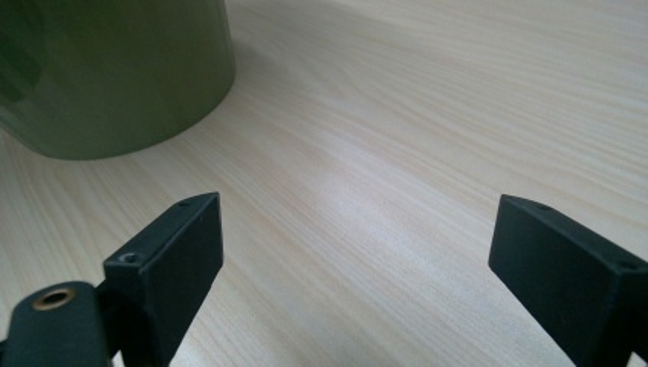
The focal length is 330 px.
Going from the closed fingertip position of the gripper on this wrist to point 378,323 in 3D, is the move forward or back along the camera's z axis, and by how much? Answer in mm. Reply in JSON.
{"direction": "forward", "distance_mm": 33}

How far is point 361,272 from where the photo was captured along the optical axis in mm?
160

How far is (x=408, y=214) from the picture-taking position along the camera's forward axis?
17.8cm

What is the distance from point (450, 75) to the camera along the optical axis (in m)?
0.25

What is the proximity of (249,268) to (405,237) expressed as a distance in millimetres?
80

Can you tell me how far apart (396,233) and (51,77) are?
193 mm

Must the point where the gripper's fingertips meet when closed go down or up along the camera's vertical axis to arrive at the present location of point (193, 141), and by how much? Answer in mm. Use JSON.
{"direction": "up", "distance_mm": 35}

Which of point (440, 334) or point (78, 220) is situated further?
point (78, 220)

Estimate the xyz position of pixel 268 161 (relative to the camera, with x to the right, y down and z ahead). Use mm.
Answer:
(-34, -14, 207)

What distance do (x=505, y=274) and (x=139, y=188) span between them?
19.4 centimetres

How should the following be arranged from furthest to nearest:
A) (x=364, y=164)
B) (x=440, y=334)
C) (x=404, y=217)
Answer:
(x=364, y=164), (x=404, y=217), (x=440, y=334)

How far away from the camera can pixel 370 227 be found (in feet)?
0.57

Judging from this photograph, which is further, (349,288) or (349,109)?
(349,109)

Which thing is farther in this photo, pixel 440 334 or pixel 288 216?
pixel 288 216

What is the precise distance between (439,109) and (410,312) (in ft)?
0.46

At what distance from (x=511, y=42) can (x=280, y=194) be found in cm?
23.7

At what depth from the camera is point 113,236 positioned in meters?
0.18

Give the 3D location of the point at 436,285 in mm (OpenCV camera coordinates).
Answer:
(53, 47, 154)

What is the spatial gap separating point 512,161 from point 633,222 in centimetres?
6.3

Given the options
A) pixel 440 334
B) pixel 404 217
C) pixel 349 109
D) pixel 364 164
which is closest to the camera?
pixel 440 334

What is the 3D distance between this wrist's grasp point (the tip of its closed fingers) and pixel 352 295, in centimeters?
6.2

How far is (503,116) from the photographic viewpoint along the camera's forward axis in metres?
0.22

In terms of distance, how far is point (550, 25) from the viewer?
0.29m

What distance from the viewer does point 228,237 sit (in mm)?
175

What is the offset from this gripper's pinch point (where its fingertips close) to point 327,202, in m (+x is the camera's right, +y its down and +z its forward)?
(-0.006, 0.004, 0.074)

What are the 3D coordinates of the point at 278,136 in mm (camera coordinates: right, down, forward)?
(-29, -31, 220)

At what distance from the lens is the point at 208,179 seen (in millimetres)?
201
